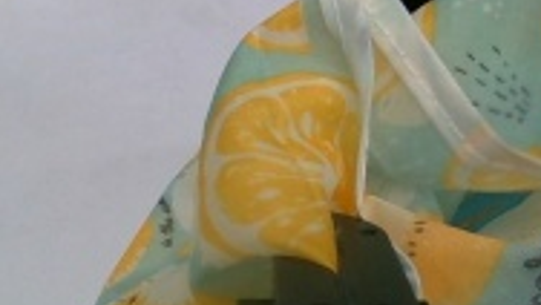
depth at the fabric located at (x=289, y=171) ... 0.102 m
sensor-to-spot at pixel (x=168, y=7) distance ... 0.427 m
the spot at pixel (x=292, y=194) z-depth ... 0.100 m
the spot at pixel (x=84, y=182) camera depth ... 0.341 m
